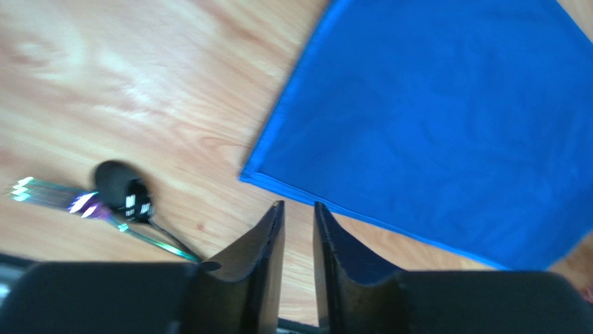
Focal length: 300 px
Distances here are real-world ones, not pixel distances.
The direct distance between pixel x=59, y=204 and pixel x=463, y=260 works out to 17.4 inches.
The direct distance between pixel x=435, y=172 and pixel x=76, y=197 works out to 12.6 inches.
The direct distance between pixel x=74, y=285 and pixel x=80, y=71 works out to 8.4 inches.
